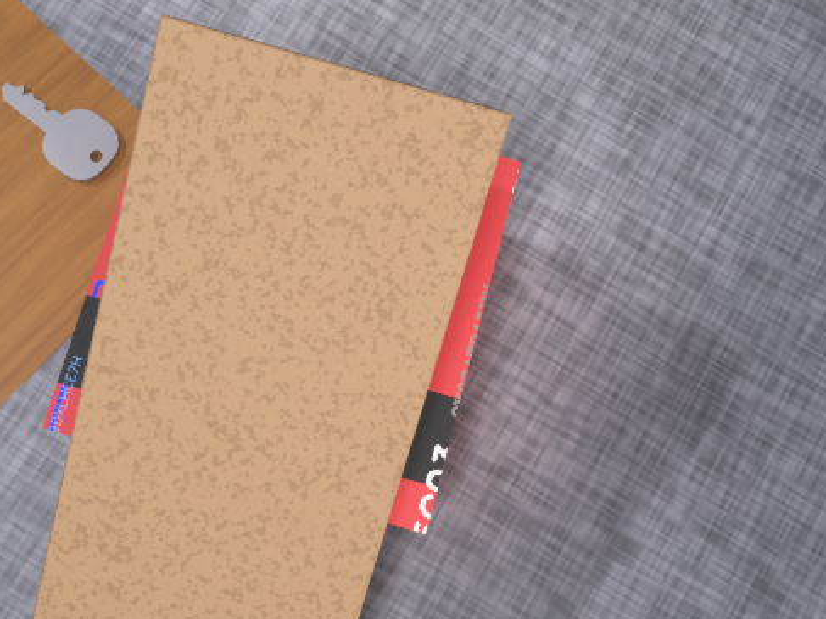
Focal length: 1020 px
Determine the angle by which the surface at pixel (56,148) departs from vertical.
90°
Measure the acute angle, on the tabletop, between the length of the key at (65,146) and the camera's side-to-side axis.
37°
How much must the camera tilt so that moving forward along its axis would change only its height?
12°
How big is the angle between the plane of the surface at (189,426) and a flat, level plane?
24°
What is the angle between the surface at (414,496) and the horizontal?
0°
